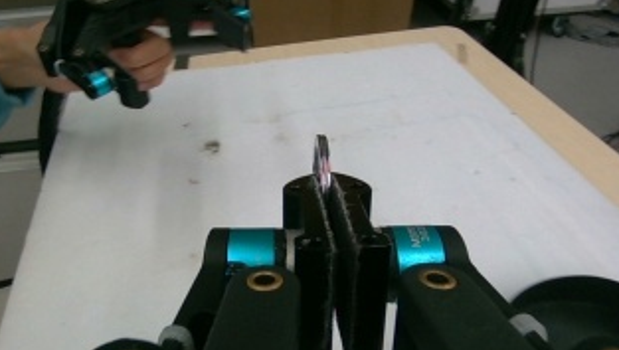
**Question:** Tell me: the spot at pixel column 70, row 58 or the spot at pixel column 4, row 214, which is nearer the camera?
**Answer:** The spot at pixel column 70, row 58.

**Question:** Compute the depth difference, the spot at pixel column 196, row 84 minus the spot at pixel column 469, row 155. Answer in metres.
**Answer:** Approx. 0.104 metres.

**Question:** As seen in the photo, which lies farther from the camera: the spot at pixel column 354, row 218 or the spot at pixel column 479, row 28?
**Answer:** The spot at pixel column 479, row 28.

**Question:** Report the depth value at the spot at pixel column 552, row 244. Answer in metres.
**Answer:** Approx. 0.357 metres.

